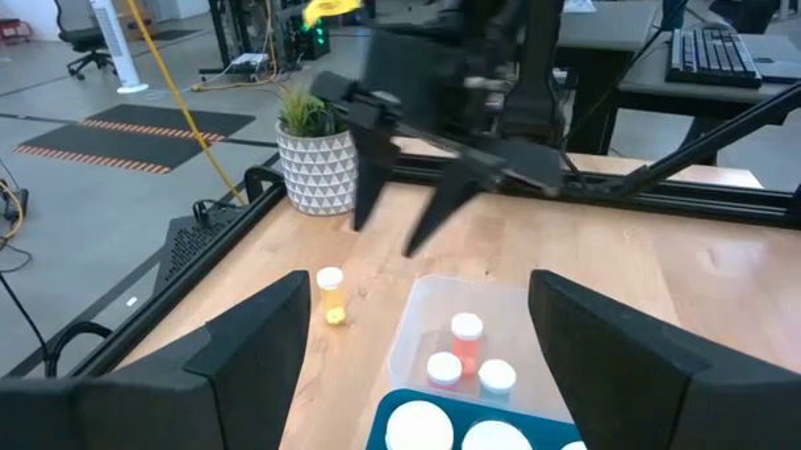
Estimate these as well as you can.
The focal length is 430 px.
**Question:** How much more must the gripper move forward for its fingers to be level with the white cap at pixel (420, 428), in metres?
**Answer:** About 0.123 m, forward only.

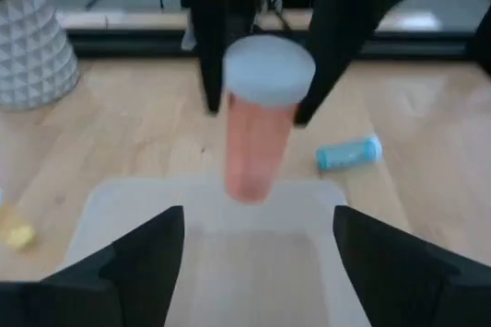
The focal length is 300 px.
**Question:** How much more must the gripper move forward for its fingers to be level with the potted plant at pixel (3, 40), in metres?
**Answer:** About 0.259 m, forward only.

